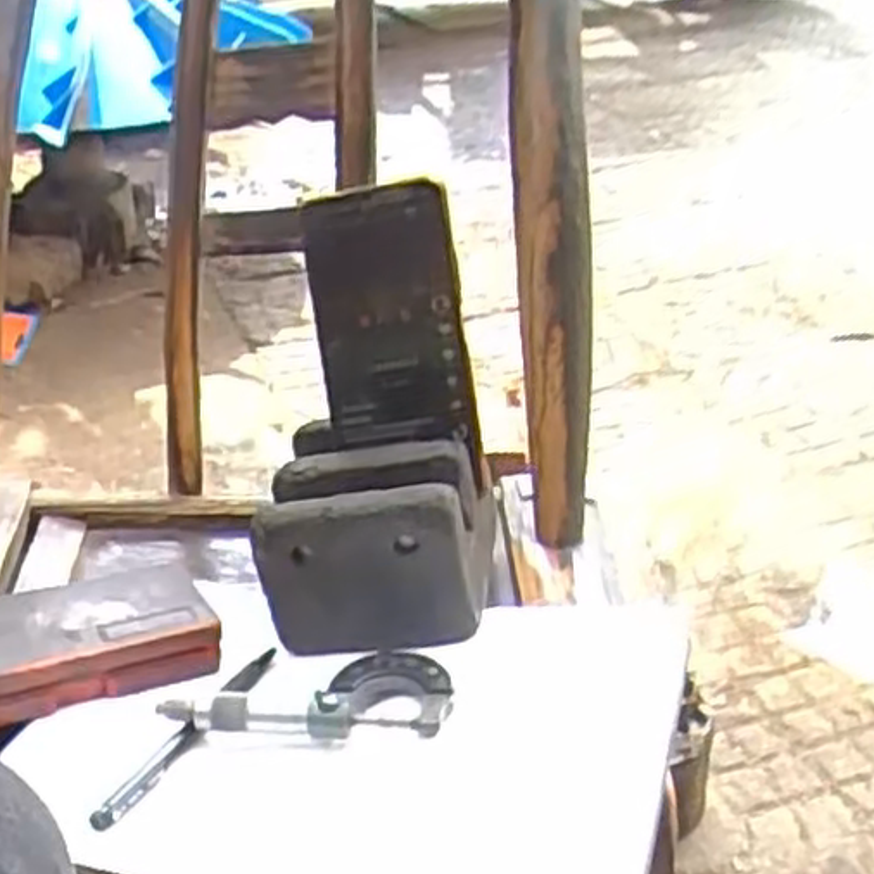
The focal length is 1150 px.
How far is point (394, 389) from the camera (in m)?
0.548
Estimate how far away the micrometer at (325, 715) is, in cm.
52.1
